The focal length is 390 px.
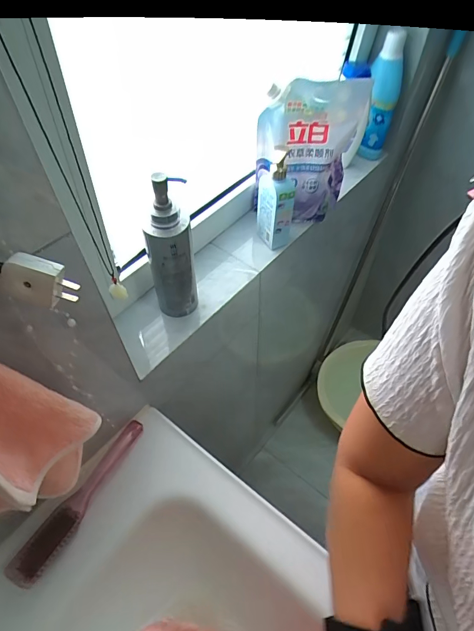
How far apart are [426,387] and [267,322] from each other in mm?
709

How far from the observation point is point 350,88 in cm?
66.8

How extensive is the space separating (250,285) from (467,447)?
500 mm

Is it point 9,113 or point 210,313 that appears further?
point 210,313

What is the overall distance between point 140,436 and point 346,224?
29.04 inches

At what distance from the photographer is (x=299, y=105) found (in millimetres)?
682

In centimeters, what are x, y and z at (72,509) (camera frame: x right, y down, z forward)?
(-22.1, 26.0, 52.2)

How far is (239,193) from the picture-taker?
0.788 meters

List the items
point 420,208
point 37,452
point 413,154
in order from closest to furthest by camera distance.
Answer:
point 37,452
point 413,154
point 420,208

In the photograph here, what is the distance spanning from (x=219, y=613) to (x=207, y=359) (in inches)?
15.95

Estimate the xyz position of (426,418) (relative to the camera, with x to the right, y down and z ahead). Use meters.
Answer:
(0.140, 0.076, 0.288)

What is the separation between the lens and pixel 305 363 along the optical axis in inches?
57.18

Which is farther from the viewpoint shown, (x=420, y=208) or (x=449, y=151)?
(x=420, y=208)

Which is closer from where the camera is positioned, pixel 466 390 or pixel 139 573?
pixel 466 390

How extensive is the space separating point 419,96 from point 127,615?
1174 millimetres

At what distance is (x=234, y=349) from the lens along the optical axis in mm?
889

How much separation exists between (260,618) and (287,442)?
0.881 meters

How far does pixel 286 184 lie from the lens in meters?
0.674

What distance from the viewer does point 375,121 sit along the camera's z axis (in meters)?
0.907

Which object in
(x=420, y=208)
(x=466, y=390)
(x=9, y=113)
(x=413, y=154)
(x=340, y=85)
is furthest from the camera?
(x=420, y=208)

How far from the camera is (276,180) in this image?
675mm

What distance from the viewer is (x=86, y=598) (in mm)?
516

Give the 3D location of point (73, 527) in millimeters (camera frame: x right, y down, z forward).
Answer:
(-214, 279, 510)
